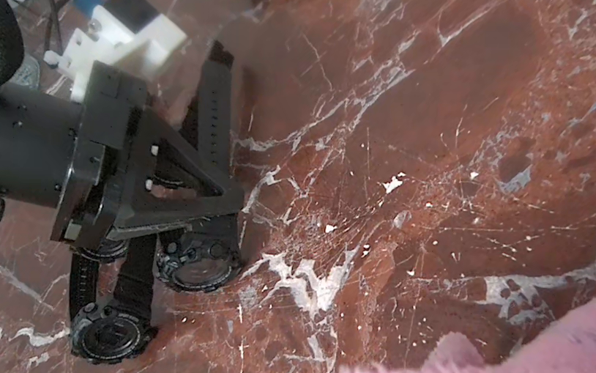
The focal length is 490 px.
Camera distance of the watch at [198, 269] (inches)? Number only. 13.6
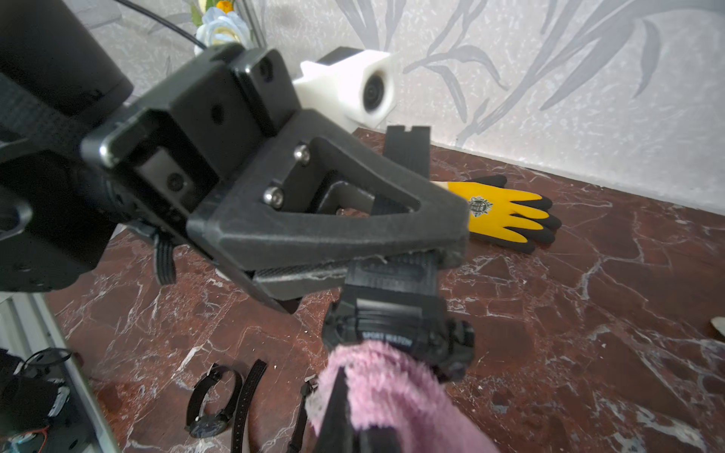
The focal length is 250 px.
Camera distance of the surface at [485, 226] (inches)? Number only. 16.3
